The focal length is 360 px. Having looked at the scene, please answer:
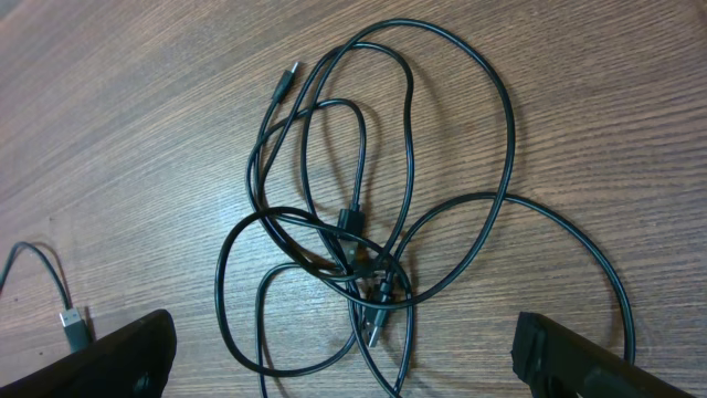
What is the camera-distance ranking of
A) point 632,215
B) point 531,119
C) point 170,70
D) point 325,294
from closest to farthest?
point 632,215
point 531,119
point 325,294
point 170,70

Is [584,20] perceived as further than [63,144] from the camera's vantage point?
No

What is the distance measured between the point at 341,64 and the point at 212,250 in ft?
0.493

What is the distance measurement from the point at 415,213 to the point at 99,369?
0.484 ft

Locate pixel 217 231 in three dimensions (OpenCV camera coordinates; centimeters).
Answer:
(-9.1, 2.3, 24.6)

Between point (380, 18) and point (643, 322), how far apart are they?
0.644ft

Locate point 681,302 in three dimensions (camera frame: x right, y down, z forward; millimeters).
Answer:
(129, 40, 138)

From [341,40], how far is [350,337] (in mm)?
174

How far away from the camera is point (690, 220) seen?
0.457 ft

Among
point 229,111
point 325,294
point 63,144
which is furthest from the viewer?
point 63,144

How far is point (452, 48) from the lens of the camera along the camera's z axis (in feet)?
0.619

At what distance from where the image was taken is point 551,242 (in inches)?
6.26

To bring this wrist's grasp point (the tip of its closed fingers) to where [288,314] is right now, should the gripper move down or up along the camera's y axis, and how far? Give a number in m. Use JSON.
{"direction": "down", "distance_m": 0.035}

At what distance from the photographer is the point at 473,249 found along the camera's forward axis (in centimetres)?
16.9

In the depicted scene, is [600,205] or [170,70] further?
[170,70]

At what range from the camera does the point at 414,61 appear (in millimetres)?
197

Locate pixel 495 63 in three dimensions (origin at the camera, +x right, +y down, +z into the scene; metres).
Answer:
(0.073, -0.067, 0.178)

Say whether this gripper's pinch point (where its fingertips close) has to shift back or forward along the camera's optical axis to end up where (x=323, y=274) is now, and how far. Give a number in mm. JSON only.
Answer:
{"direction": "forward", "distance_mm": 97}

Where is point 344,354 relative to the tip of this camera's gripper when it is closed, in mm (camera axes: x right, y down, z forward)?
(-3, 49, 98)

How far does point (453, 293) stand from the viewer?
0.574 ft

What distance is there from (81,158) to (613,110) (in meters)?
0.405

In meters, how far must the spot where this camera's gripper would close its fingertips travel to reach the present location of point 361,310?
0.100

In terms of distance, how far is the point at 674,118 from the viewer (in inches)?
5.71

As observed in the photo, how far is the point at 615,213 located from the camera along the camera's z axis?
0.150 meters

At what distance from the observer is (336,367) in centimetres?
19.7

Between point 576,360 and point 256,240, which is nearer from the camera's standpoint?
point 576,360

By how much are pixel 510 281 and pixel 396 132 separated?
95 millimetres
